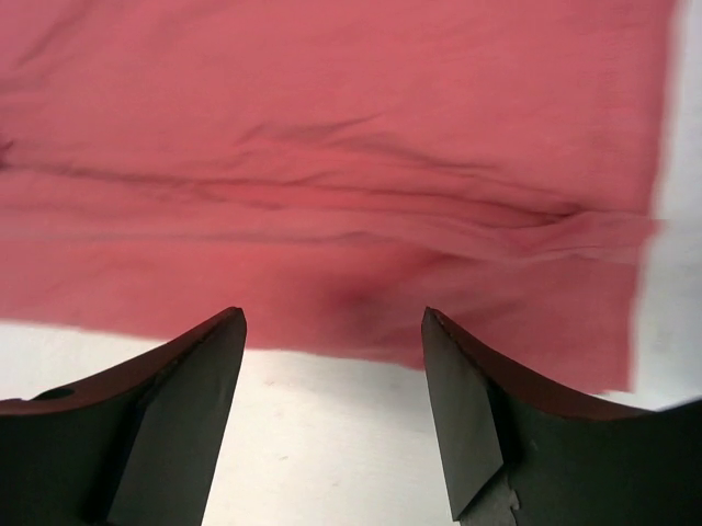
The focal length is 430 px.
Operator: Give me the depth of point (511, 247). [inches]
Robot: Around 8.6 in.
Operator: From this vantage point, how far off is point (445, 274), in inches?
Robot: Around 9.0 in.
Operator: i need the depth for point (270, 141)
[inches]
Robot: Around 9.3 in.
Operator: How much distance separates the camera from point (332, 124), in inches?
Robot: Around 8.9 in.
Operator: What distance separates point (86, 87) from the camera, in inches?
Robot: Around 9.8 in.
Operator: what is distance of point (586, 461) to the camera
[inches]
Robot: Around 2.0 in.
